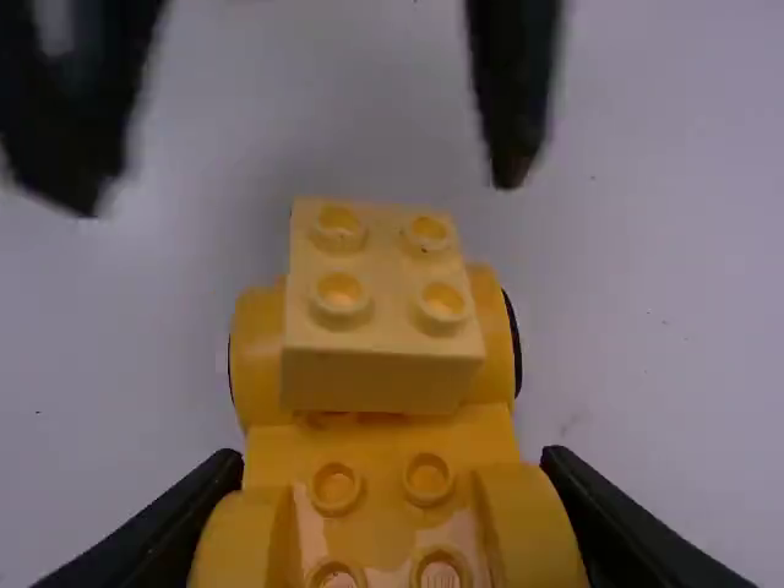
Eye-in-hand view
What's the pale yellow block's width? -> 3.0 centimeters
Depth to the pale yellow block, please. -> 7.8 centimeters
